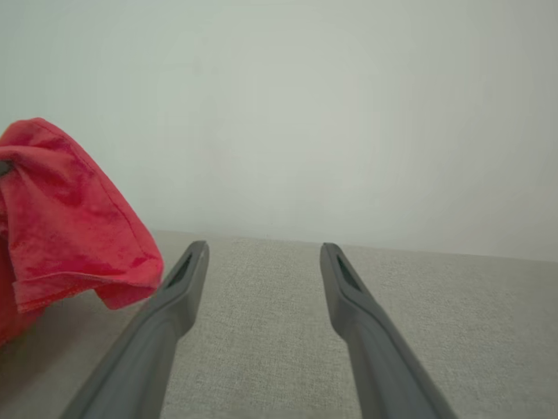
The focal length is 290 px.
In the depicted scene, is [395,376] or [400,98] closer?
[395,376]

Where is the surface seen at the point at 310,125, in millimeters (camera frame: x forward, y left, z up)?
(589, -64, 172)

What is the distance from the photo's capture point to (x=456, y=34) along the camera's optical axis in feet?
1.616

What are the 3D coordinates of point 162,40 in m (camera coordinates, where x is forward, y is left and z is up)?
(0.557, 0.235, 0.341)

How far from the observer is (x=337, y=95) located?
55.9 cm

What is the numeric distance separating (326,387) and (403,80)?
529mm

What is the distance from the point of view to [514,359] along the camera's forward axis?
24.1cm

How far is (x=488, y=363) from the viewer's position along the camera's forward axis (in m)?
0.236

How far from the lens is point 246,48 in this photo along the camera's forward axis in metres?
0.545

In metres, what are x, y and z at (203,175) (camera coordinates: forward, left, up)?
(0.669, 0.181, 0.080)

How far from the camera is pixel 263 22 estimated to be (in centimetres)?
52.4

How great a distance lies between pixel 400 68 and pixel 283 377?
541mm

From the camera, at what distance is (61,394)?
197 mm

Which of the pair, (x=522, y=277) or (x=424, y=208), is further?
(x=424, y=208)

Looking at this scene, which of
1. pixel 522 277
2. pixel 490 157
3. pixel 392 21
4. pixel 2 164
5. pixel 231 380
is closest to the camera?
pixel 2 164

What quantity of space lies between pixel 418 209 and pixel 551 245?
12.04 inches

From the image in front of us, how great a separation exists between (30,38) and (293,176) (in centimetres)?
66.6

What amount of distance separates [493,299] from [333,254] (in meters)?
0.313

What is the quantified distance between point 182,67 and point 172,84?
0.136ft

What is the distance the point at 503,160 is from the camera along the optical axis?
56.9cm

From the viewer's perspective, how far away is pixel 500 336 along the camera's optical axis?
0.264m

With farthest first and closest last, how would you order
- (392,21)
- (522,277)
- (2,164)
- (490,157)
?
(490,157), (392,21), (522,277), (2,164)
